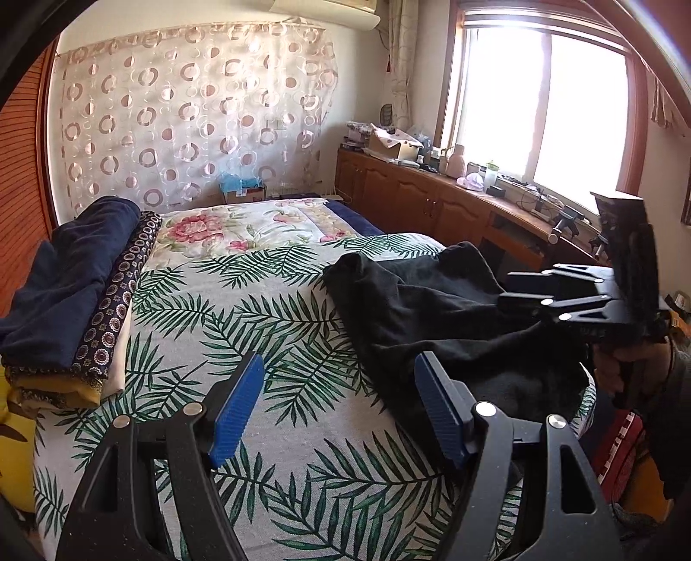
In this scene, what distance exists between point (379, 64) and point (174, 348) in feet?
8.415

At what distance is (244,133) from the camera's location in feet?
5.290

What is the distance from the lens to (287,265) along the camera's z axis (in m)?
0.383

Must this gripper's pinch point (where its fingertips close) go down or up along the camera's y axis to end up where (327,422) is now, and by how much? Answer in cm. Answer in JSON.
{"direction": "down", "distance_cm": 7.4}

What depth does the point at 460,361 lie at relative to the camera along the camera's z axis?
21.4 cm

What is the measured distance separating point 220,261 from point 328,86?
203.1 cm

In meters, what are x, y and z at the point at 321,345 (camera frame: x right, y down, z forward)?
(-0.018, 0.057, 0.270)

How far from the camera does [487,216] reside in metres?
1.151

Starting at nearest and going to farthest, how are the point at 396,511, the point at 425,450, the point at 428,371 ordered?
1. the point at 428,371
2. the point at 396,511
3. the point at 425,450

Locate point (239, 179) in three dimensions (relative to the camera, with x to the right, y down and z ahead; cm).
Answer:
(-71.0, -78.7, 169.4)

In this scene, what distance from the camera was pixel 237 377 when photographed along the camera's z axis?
93 mm

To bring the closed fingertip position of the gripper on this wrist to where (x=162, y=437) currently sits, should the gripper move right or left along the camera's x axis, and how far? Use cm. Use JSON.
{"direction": "left", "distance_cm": 5.4}

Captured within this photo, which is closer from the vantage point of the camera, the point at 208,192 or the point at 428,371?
the point at 428,371

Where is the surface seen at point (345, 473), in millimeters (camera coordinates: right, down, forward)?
(5, 137, 167)

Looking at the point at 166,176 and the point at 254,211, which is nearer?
the point at 254,211

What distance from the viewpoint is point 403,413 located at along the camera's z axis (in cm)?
20.9

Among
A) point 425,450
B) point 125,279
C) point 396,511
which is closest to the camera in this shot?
point 396,511

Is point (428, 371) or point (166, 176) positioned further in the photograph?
point (166, 176)

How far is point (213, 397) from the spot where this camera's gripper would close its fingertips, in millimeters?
67

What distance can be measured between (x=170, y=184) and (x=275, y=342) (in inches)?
74.04

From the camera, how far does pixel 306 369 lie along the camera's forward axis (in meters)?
0.244

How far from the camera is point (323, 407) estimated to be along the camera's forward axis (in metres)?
0.213

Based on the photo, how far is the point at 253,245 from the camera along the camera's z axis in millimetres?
972

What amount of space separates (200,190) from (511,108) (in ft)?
7.326

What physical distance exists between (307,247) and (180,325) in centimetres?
23.7

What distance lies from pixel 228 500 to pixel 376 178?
1928 mm

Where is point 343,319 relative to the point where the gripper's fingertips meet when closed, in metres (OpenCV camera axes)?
(0.006, -0.001, 0.171)
